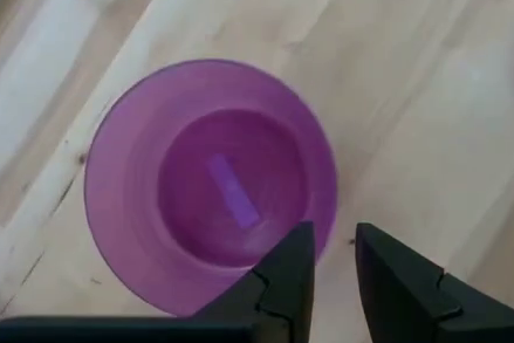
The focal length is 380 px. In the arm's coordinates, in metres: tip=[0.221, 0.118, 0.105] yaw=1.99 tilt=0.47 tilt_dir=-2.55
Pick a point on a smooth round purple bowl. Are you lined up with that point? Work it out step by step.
Smooth round purple bowl: at (211, 185)
Spot straight below the gripper: (337, 237)
Error right in the image ≈ -0.072 m
Error up in the image ≈ 0.029 m
Image right, in the arm's axes = (cos(yaw), sin(yaw)) = (cos(1.99), sin(1.99)) = (-0.407, 0.913)
Image up, in the arm's axes = (-sin(yaw), cos(yaw)) = (-0.913, -0.407)
Move = error right · image right + error up · image up = -0.072 · (-0.407, 0.913) + 0.029 · (-0.913, -0.407) = (0.003, -0.078) m
Goal = tip + move = (0.221, 0.118) + (0.003, -0.078) = (0.224, 0.040) m
Distance to move = √(0.003² + (-0.078)²) = 0.078 m
Lined up (within 0.02 m)? 0.078 ≥ 0.02, so no
